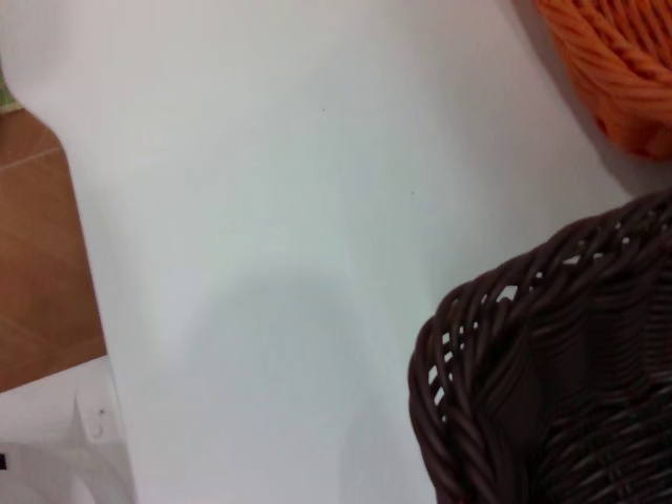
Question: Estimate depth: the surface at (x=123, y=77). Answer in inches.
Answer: 13.2 in

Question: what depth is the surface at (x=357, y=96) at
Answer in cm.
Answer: 31.0 cm

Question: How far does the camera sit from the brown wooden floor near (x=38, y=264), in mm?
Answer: 1079 mm

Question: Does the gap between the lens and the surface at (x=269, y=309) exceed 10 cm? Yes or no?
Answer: yes

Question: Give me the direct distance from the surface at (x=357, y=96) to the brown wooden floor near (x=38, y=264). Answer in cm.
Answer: 93.3 cm

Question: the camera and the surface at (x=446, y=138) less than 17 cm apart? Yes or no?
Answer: no

